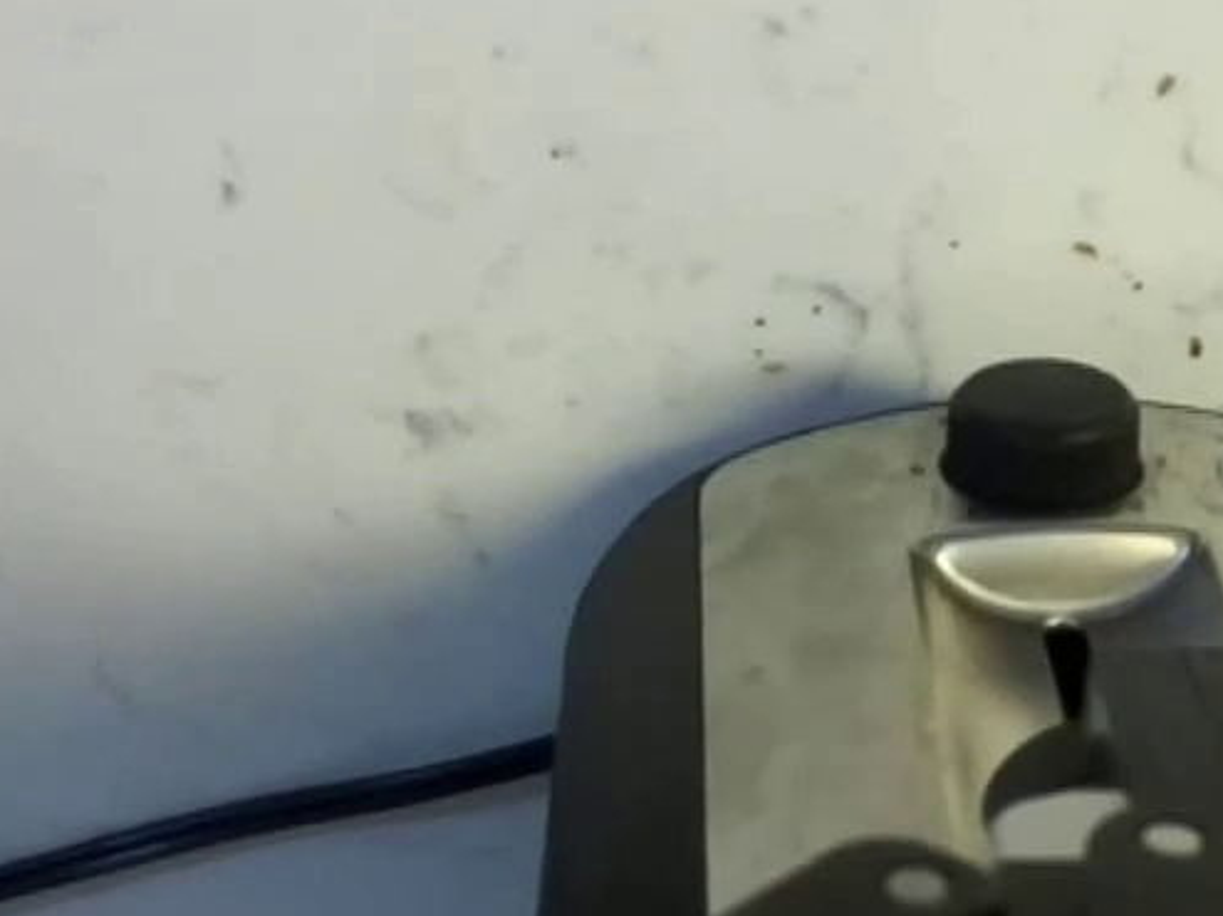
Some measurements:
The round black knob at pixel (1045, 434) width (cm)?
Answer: 2.8 cm
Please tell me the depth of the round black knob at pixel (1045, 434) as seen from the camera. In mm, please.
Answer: 253 mm
